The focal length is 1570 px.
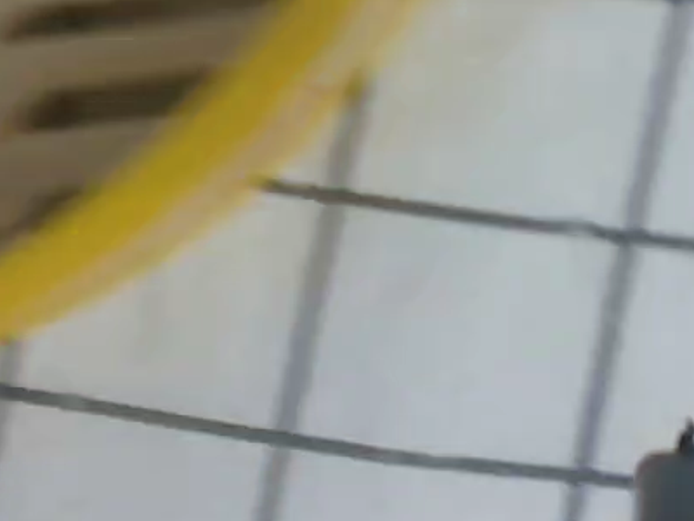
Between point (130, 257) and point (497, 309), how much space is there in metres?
0.074

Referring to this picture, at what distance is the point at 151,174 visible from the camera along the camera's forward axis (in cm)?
20.5

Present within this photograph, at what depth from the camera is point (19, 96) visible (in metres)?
0.243

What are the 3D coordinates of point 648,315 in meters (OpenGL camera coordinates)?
(0.050, -0.009, -0.259)

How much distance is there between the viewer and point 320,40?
0.669 ft

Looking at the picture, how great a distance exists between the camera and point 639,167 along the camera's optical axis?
259 millimetres

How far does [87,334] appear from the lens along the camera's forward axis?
0.275 meters

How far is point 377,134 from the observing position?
0.868 ft

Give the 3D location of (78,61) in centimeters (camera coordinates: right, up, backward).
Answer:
(-4.1, 3.0, -24.2)

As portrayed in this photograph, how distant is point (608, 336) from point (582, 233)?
0.018 metres

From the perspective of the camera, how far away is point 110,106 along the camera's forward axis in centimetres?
24.2

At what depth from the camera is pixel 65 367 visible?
10.83 inches

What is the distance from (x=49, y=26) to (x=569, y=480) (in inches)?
4.40

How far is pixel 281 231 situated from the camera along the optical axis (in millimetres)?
268

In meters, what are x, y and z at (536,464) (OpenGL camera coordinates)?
(0.032, -0.034, -0.263)
